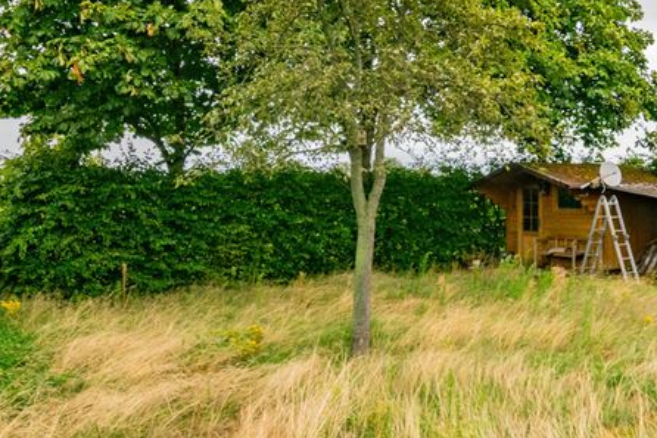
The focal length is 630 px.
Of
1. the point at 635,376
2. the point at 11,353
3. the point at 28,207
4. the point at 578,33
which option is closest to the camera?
the point at 635,376

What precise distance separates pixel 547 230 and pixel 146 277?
10451 millimetres

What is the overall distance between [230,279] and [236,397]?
270 inches

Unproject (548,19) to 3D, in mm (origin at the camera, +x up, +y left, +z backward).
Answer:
(4818, -5429, -15135)

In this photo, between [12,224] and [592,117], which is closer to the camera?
[12,224]

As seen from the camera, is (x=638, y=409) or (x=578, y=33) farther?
(x=578, y=33)

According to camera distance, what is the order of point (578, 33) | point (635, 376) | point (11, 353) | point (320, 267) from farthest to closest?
1. point (578, 33)
2. point (320, 267)
3. point (11, 353)
4. point (635, 376)

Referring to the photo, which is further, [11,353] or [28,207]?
[28,207]

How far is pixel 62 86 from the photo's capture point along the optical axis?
39.3ft

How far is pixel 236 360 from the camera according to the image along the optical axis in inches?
260

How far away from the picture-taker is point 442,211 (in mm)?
14550

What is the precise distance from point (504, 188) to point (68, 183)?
450 inches

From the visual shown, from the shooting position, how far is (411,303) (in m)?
9.57

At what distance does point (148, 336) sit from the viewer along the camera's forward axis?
290 inches

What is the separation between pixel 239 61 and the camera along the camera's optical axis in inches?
303

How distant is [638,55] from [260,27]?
1308 centimetres

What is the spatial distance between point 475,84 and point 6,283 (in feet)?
26.8

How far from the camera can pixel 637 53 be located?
16948 millimetres

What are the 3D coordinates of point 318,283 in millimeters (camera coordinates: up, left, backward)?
(-1246, 114, -11865)

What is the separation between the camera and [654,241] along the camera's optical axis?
1526 cm

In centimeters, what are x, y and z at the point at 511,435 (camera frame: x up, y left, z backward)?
(-136, -115, -370)

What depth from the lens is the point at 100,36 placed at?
1153 centimetres

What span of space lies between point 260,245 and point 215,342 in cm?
514
